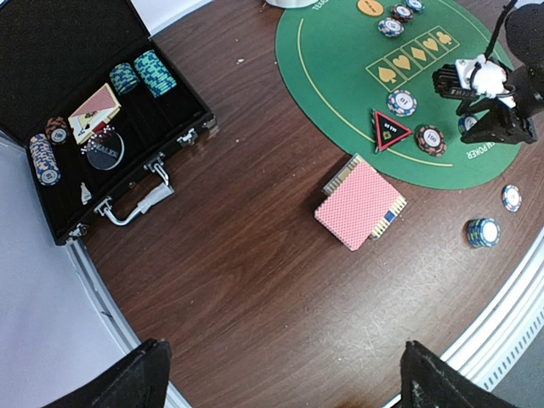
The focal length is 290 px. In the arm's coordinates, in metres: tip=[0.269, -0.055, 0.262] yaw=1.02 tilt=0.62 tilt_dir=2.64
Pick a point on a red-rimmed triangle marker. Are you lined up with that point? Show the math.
Red-rimmed triangle marker: at (389, 132)
Going straight down, the gripper lands at: (290, 296)
Error right in the picture ≈ 0.138 m
Error up in the picture ≈ 0.214 m
Picture right, in the arm's axes = (cos(yaw), sin(yaw)) = (cos(1.02), sin(1.02)) = (0.523, 0.852)
Picture up, in the arm's axes = (-sin(yaw), cos(yaw)) = (-0.852, 0.523)
Move = error right × picture right + error up × picture up = 0.138 × (0.523, 0.852) + 0.214 × (-0.852, 0.523) = (-0.110, 0.229) m
New position = tip + move = (0.269, -0.055) + (-0.110, 0.229) = (0.159, 0.174) m
Length of the move = √((-0.110)² + 0.229²) = 0.254 m
Lined up (within 0.02 m)? 0.254 ≥ 0.02, so no
